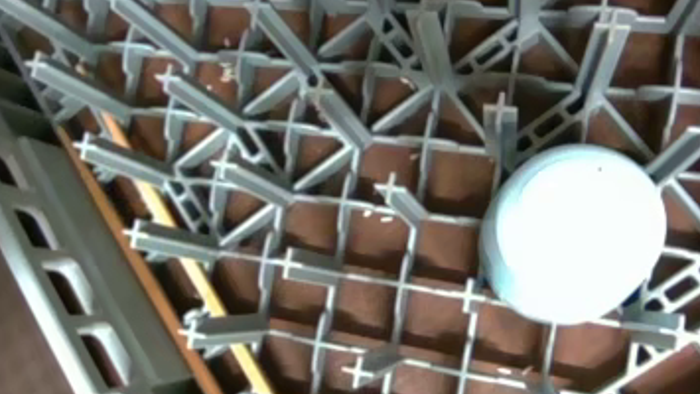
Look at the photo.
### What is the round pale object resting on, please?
It is resting on a grey rack with a grid base and upright prongs.

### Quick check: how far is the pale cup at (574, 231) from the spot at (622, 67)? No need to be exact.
5 inches

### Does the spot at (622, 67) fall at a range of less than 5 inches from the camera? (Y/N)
N

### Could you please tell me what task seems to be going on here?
Loading or unloading a dish rack

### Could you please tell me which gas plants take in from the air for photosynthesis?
Plants take in carbon dioxide for photosynthesis.

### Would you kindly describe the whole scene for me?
A grey plastic-coated rack with many upright prongs fills most of the view. A round, pale white object rests among the prongs on the right. Along the left side there is a grey slotted edge, with orange and yellow strips beside it.

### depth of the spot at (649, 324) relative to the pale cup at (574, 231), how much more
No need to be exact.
2 inches

